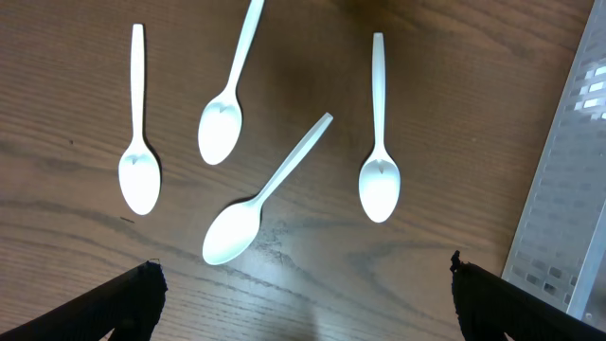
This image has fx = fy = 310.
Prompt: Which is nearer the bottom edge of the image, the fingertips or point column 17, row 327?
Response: point column 17, row 327

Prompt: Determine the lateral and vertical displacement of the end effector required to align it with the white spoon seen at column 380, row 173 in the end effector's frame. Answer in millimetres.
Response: 69 to the right; 53 down

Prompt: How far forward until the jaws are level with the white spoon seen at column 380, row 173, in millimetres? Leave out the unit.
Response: 179

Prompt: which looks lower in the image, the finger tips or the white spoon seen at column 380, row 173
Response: the finger tips

